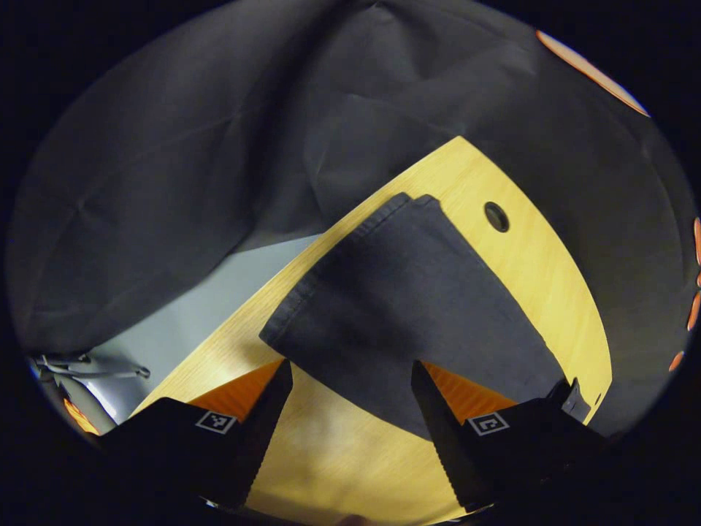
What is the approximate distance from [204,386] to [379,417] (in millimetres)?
183

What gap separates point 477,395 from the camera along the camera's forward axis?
86 mm

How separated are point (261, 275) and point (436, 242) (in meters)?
0.767

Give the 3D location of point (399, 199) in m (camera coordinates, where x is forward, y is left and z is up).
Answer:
(0.263, -0.058, 0.085)

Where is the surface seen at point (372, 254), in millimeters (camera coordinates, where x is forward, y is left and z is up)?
(240, -23, 10)

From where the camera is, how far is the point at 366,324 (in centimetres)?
22.0

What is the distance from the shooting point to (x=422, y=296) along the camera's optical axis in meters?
0.236

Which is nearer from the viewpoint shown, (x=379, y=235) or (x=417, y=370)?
(x=417, y=370)

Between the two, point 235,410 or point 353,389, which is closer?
point 235,410

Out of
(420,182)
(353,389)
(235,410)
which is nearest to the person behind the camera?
(235,410)

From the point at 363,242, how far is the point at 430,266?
0.265ft

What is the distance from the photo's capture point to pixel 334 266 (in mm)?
230

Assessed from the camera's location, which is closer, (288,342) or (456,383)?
(456,383)

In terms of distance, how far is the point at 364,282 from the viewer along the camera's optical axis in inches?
9.07

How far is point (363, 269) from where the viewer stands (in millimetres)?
234

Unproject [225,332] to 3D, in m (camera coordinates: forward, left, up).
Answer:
(0.192, 0.120, -0.075)

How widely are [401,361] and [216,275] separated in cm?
84.2

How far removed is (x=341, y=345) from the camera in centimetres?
20.9

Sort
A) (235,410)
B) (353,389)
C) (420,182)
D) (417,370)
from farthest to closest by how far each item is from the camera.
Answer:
(420,182)
(353,389)
(417,370)
(235,410)

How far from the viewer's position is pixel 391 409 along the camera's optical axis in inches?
7.63

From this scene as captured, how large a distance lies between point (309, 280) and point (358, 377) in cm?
11.9

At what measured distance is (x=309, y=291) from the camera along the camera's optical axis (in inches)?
8.67

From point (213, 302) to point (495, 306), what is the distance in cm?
90.7
